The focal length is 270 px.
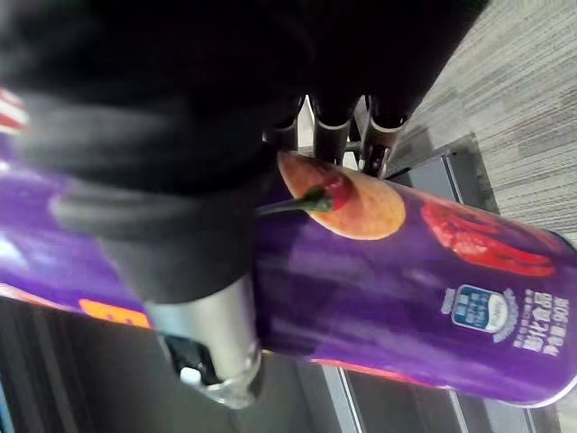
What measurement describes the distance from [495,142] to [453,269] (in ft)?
2.337

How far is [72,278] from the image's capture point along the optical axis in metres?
0.080

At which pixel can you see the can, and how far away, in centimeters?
(405, 261), 8.6 centimeters

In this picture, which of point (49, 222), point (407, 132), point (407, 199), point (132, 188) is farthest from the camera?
point (407, 132)

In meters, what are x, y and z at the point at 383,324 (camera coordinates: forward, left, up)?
(0.083, -0.031, -0.029)

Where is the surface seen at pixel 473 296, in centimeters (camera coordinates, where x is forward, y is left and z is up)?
(8.5, -6.0, -2.2)

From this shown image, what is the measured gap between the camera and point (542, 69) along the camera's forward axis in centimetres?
50.9

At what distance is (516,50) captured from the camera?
1.752ft

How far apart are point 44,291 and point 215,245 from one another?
6.2cm

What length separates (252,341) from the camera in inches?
3.12

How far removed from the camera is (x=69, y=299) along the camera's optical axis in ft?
0.272

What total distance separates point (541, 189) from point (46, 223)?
2.596 ft

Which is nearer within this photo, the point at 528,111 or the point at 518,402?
the point at 518,402

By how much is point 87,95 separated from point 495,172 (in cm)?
80.3

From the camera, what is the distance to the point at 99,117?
0.043 meters

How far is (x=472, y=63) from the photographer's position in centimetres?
60.8

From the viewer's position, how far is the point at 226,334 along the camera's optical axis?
72mm

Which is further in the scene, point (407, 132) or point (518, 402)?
point (407, 132)
